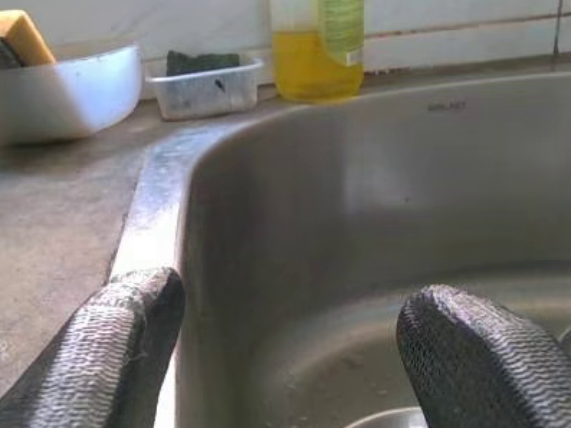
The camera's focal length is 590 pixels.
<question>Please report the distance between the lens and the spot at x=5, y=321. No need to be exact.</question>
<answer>19 cm or so.</answer>
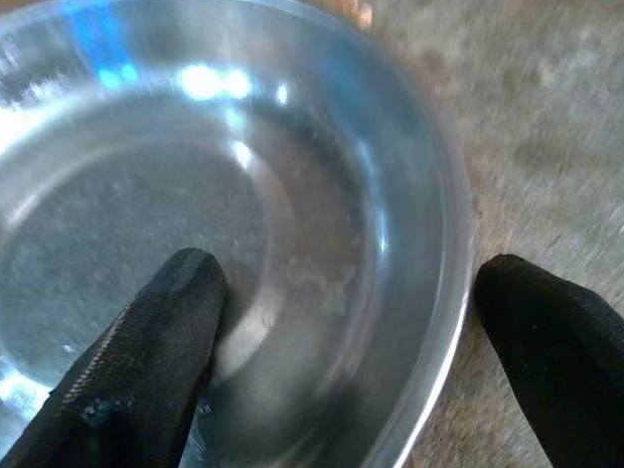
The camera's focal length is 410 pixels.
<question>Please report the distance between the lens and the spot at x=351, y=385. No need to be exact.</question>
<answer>9 cm or so.</answer>
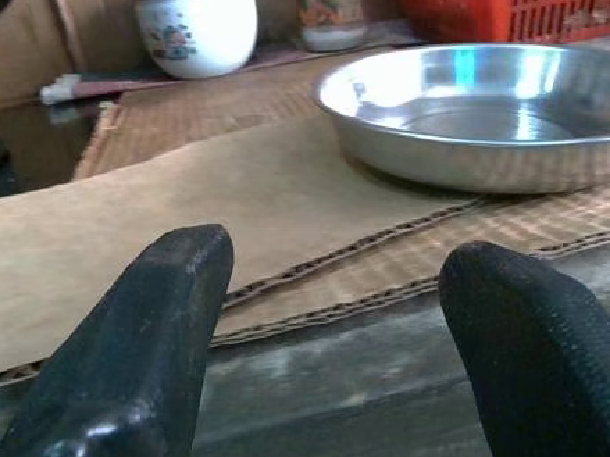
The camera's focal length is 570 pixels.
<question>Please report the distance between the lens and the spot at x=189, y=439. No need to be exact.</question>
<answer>8 cm or so.</answer>
